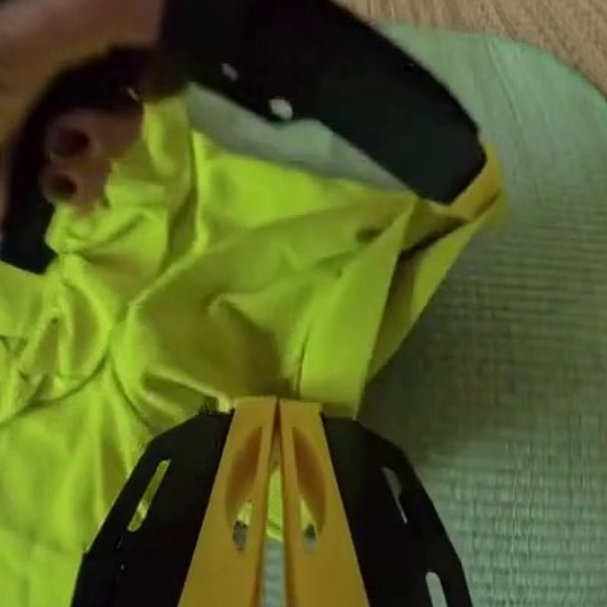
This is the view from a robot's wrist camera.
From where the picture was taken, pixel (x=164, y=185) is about 11 in away.
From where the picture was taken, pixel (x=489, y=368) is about 8 in away.
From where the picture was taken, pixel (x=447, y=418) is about 7 in away.
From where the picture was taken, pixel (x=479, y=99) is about 12 in away.
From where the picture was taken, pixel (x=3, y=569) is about 7 in away.
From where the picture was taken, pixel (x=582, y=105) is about 11 in away.
